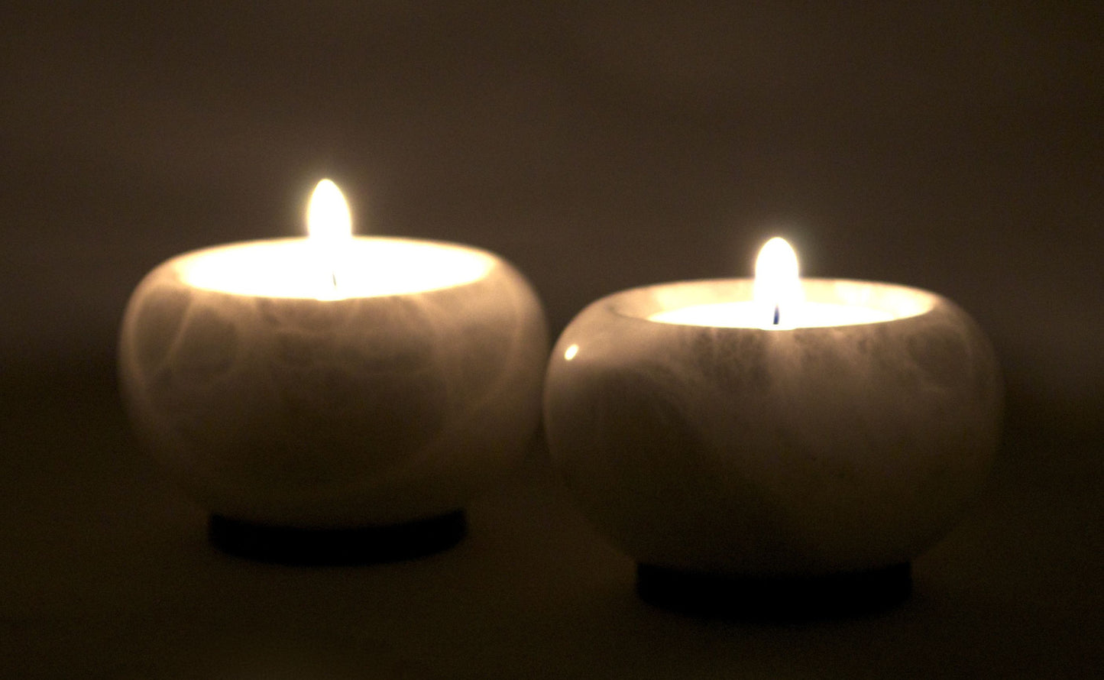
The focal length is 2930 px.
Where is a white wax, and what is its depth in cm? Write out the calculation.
Location: (332, 267)
Opposite edges: (178, 270), (491, 265)
Size in pixels = √((491 − 178)² + (270 − 265)²) = 313 px
Actual size ≈ 6.7 cm
Depth = focal length × actual size ÷ size in pixels = 2930 × 6.7 ÷ 313 = 62.7 cm
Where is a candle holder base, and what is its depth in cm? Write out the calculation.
Location: (775, 593)
Opposite edges: (636, 590), (910, 593)
Size in pixels = √((910 − 636)² + (593 − 590)²) = 274 px
Actual size ≈ 5.0 cm
Depth = focal length × actual size ÷ size in pixels = 2930 × 5.0 ÷ 274 = 53.5 cm
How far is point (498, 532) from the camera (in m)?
0.596
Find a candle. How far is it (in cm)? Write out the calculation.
Location: (773, 422)
Opposite edges: (548, 422), (998, 422)
Size in pixels = 998 − 548 = 450 px
Actual size ≈ 8.0 cm
Depth = focal length × actual size ÷ size in pixels = 2930 × 8.0 ÷ 450 = 52.1 cm
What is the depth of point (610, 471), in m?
0.526
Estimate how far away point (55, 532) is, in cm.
59.9
